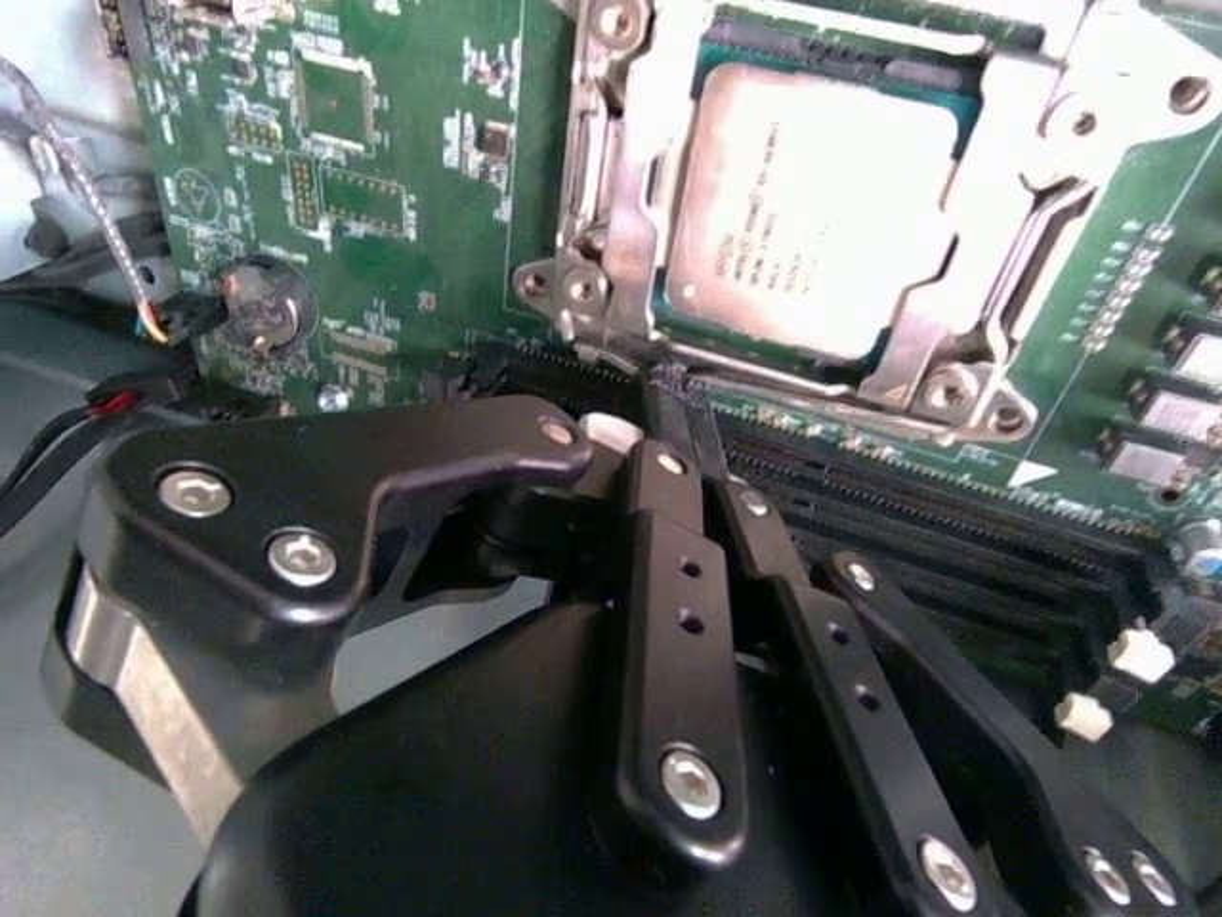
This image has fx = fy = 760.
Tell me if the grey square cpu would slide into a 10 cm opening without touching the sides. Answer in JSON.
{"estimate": true}
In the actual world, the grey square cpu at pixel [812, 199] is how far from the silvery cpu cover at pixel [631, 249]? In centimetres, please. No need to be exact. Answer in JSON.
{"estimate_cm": 3}
